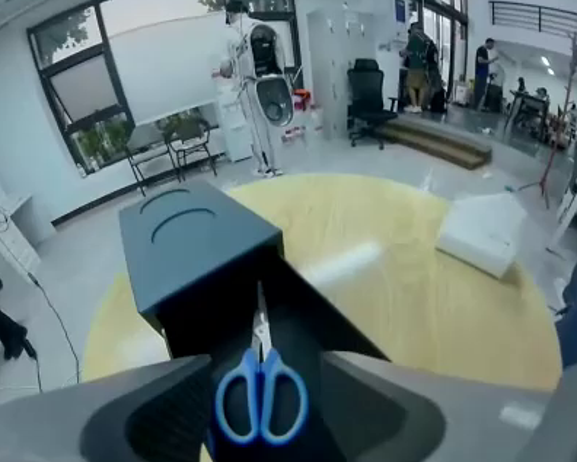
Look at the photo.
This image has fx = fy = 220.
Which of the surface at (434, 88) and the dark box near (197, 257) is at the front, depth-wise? The dark box near (197, 257)
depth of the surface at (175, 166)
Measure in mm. 2362mm
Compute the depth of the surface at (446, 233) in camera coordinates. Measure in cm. 28.4cm
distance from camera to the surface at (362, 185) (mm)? 455mm
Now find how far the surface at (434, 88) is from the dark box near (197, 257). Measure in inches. 182.9in
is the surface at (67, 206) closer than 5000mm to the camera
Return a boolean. True
